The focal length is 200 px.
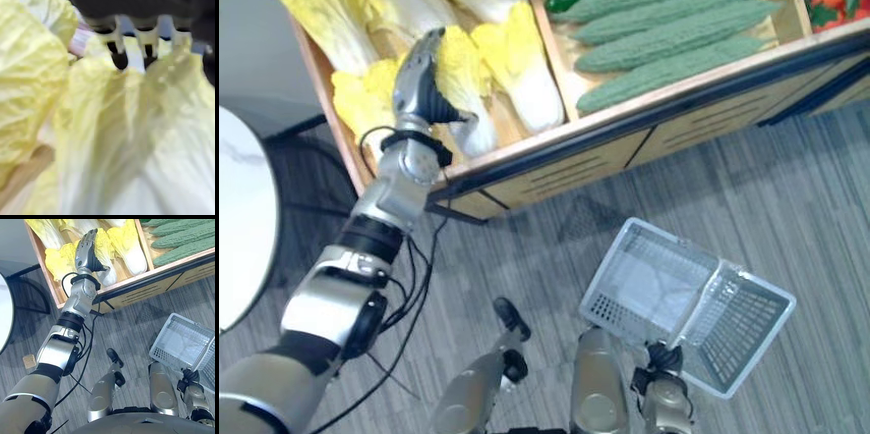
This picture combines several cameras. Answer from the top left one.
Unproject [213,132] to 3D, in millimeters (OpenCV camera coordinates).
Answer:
(74, 18, 128)

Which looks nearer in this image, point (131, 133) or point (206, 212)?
point (206, 212)

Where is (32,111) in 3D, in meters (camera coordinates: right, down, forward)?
(-0.055, 0.003, 0.169)

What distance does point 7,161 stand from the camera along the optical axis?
161mm

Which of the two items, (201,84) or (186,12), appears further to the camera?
(201,84)

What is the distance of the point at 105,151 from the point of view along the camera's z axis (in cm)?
14.0

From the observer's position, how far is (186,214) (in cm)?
10.1

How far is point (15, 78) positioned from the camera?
0.156m

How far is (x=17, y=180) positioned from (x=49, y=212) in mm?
54

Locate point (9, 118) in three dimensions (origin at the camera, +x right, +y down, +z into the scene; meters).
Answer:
(-0.065, 0.007, 0.157)

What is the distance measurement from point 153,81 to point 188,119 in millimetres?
45

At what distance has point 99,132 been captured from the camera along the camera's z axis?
0.152 metres

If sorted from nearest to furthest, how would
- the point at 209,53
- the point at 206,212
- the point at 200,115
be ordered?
1. the point at 209,53
2. the point at 206,212
3. the point at 200,115

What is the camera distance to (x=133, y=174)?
0.124 metres

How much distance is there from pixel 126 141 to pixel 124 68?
65 mm

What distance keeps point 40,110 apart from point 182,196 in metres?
0.125

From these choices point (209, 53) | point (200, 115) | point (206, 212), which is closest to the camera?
point (209, 53)

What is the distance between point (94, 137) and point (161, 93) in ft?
0.203

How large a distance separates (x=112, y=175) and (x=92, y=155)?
21 mm

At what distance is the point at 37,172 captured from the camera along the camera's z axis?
6.68 inches

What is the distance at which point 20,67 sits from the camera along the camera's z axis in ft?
0.524

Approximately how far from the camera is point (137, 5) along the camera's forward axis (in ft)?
0.251

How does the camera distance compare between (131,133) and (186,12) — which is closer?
(186,12)
